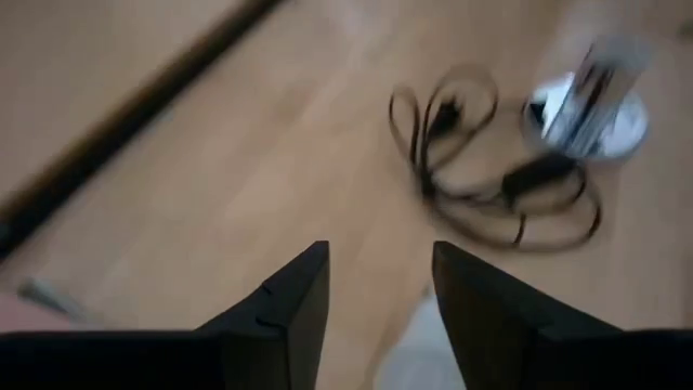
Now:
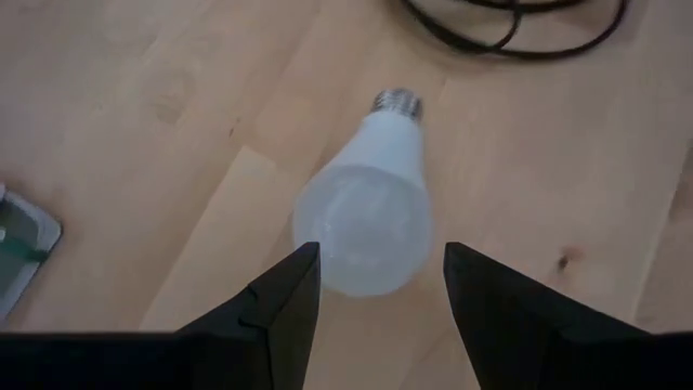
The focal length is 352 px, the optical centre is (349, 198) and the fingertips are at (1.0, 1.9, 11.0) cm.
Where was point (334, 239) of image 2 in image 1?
out of view
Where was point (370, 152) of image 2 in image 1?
[424, 330]
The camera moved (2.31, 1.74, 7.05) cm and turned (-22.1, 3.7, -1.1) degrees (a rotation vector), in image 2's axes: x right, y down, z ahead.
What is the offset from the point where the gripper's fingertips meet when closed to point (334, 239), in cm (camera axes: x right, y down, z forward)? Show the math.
In image 1: out of view, so can't triangulate
Depth ~ 12.1 cm
Right of the camera = (x - centre x) * depth / focal length = (334 - 349) * 12.1 / 352 = -0.5 cm
Down from the camera = (y - centre y) * depth / focal length = (239 - 198) * 12.1 / 352 = 1.4 cm
Offset = (right, down, depth) - fingertips = (-0.5, 1.4, 12.1) - (1.0, 1.9, 11.0) = (-1.5, -0.5, 1.1) cm
If I closed now, would that point be between the fingertips? maybe
